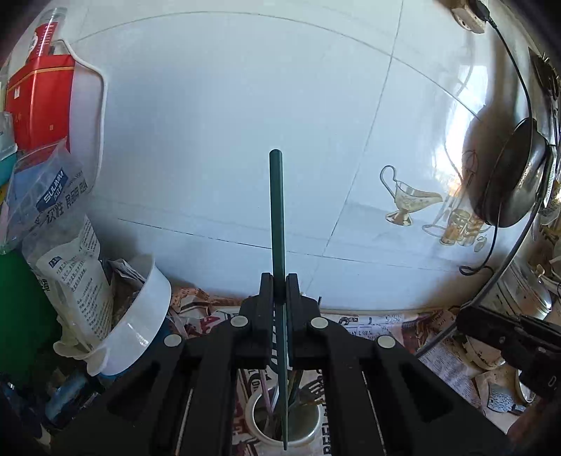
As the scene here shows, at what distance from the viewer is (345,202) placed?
272mm

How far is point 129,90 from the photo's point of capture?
17.4cm

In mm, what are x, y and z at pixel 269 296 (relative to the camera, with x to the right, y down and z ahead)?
(-5, 33, 95)

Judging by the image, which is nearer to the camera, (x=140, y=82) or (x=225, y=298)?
(x=140, y=82)

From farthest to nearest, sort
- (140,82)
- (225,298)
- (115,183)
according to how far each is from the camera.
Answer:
(225,298), (115,183), (140,82)

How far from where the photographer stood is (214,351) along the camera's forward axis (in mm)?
62

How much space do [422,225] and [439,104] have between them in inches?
7.52

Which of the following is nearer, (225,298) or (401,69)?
(401,69)

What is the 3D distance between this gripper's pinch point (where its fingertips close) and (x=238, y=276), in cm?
22.1

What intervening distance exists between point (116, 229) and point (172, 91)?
0.236 m

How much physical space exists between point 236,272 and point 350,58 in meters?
0.334

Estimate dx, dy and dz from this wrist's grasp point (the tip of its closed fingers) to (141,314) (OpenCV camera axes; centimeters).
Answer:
(-14.5, 5.7, 4.5)

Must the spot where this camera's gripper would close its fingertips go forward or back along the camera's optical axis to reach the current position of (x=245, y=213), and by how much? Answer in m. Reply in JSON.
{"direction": "forward", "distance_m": 0.146}

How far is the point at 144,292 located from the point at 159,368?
0.175 meters

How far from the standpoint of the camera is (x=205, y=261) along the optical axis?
0.318m

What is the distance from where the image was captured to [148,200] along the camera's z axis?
258mm

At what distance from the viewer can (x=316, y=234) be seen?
0.978ft

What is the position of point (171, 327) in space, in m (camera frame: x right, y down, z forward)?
(-0.158, 0.147, 0.257)

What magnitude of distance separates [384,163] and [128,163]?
33.5cm

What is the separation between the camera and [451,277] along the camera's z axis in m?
0.379

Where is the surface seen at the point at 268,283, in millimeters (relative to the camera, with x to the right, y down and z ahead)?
(-7, 29, 108)

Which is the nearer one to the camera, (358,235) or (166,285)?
(166,285)

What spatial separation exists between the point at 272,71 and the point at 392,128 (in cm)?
15.5

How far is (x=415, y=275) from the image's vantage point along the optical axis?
36.1 centimetres

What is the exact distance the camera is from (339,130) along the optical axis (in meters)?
0.222

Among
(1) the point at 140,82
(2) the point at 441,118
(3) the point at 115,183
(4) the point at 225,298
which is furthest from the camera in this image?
(4) the point at 225,298

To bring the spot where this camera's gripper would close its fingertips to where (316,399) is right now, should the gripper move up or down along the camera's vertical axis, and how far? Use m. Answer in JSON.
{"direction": "down", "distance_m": 0.178}
